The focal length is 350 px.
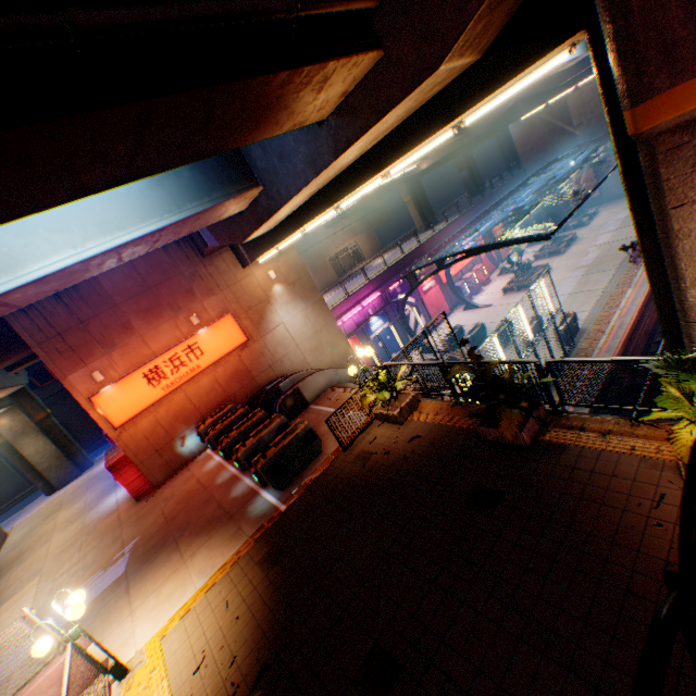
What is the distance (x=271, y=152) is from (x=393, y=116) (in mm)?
3807

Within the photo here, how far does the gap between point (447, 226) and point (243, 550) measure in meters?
32.9

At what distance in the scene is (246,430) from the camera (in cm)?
1303

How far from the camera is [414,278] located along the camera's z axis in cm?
2477

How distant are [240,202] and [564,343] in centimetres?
1876

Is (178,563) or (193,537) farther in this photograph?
(193,537)

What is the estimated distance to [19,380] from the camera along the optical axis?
19.6 metres

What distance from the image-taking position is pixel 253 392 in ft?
58.2

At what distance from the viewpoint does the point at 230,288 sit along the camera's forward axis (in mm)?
17297

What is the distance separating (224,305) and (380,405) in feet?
34.6

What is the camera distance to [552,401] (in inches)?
289

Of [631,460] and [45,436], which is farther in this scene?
[45,436]

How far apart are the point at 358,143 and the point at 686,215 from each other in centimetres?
578

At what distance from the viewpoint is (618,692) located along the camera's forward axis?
3.67m

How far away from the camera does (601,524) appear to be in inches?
202

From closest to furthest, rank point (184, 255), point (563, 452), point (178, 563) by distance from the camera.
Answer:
point (563, 452) → point (178, 563) → point (184, 255)

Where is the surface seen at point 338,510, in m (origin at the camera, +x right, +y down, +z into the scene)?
(-0.22, 3.83, 8.19)

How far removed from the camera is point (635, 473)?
5.53 m

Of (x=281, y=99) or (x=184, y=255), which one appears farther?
(x=184, y=255)

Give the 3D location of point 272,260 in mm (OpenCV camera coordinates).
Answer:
(-4059, -4701, 18688)

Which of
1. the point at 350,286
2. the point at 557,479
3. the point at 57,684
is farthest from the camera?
the point at 350,286

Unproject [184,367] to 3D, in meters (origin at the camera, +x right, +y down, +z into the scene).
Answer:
(-7.41, 0.86, 15.76)

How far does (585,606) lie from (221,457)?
1313 cm
